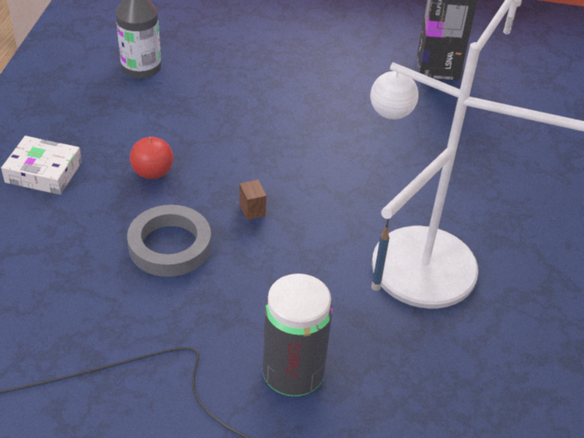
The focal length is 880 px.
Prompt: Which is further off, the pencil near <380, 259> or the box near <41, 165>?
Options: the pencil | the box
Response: the box

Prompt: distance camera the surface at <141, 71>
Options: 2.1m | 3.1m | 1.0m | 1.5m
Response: 1.5m

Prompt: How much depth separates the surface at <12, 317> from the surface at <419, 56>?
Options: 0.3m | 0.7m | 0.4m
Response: 0.4m

